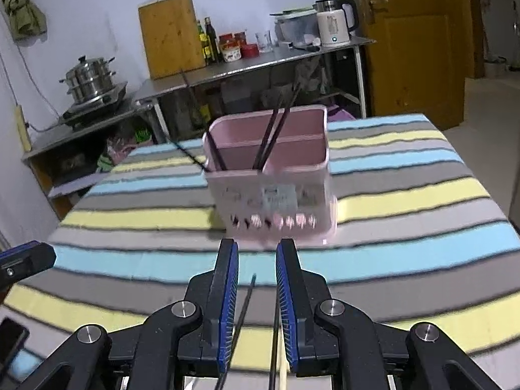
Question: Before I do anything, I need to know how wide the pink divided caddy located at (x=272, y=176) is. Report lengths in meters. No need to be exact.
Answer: Close to 0.14 m.

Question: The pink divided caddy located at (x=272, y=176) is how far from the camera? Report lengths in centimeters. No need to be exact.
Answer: Estimated at 33 cm.

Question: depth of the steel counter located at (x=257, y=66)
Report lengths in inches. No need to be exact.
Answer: Approximately 52 in.

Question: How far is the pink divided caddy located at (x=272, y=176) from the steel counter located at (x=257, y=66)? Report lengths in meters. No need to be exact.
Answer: Around 1.09 m.

